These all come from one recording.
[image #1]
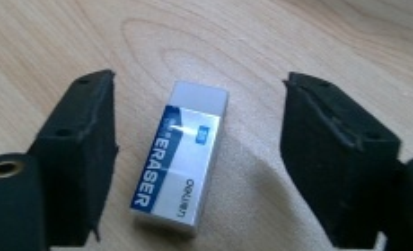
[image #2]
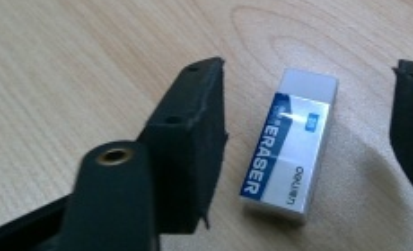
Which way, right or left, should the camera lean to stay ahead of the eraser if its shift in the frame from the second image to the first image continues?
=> Left.
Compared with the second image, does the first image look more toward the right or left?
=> Right.
